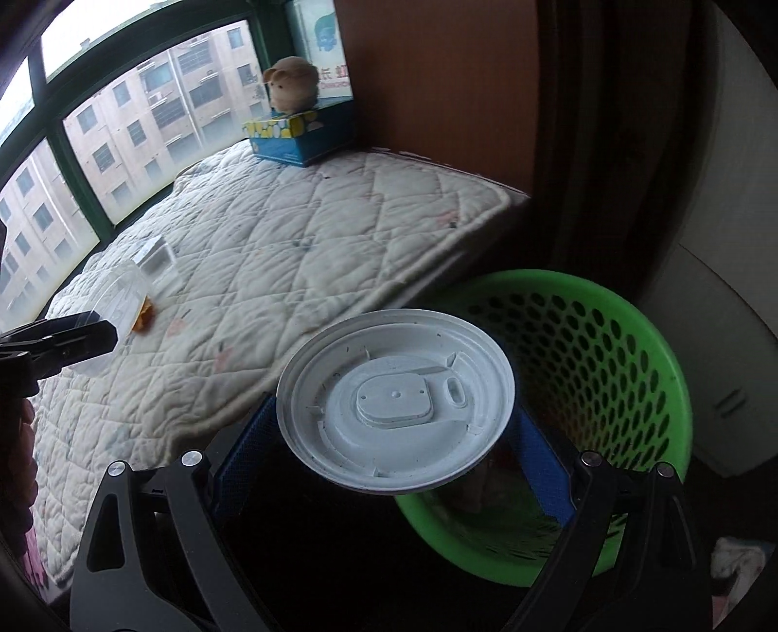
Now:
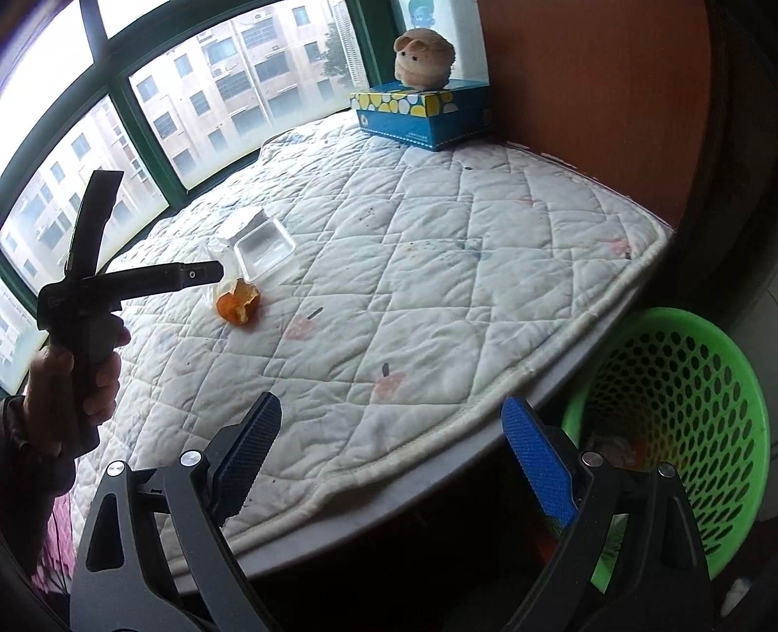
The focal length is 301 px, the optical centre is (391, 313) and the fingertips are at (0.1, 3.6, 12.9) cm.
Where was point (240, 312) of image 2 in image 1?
[138, 321]
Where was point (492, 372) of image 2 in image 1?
[290, 339]
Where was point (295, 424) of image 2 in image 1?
[163, 396]
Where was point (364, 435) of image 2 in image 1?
[203, 398]
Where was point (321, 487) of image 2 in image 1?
[170, 437]
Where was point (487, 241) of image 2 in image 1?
[318, 237]
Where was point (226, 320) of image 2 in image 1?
[132, 329]
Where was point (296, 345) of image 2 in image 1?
[171, 340]
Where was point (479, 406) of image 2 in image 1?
[279, 368]
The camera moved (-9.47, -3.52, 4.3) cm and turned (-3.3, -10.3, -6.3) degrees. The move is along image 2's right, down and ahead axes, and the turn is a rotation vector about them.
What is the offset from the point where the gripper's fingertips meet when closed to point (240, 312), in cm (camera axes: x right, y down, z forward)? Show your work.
Same point in image 1: (138, 321)
Lens distortion: too large to triangulate
Depth by eye ≈ 24.1 cm
Right of the camera ≈ -13.3 cm
Down from the camera ≈ -0.1 cm
Offset = (right, down, depth) - fingertips = (-13.3, -0.1, 24.1) - (0.1, 3.6, 12.9) = (-13.4, -3.7, 11.2) cm
Between the fingers? no
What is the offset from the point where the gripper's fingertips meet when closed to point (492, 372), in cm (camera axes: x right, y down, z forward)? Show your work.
Same point in image 1: (290, 339)
Lens distortion: too large to triangulate
Depth by eye ≈ 17.2 cm
Right of the camera ≈ 6.1 cm
Down from the camera ≈ 3.5 cm
Offset = (right, down, depth) - fingertips = (6.1, 3.5, 17.2) - (0.1, 3.6, 12.9) = (6.0, -0.1, 4.3) cm
Between the fingers? no
